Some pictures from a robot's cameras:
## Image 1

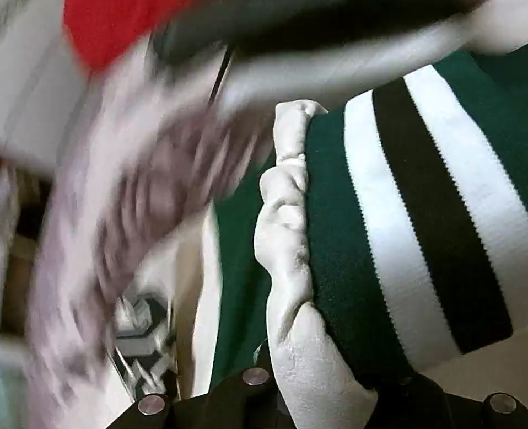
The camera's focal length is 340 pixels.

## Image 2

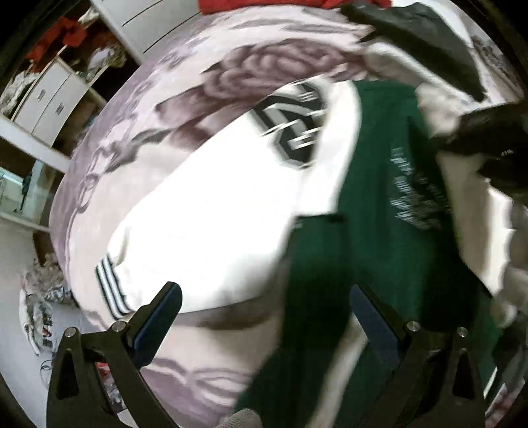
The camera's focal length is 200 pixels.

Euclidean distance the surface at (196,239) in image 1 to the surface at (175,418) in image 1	18.5 centimetres
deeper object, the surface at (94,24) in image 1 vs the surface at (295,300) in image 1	The surface at (94,24) in image 1
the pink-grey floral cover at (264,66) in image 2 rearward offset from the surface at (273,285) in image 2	9.2 centimetres
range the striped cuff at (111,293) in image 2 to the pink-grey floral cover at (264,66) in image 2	43.3 centimetres
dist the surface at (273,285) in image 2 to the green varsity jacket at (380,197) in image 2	13.5 centimetres
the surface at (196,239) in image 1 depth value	25.2 centimetres
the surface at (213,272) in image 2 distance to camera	18.1 centimetres
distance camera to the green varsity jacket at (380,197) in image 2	17.2 centimetres
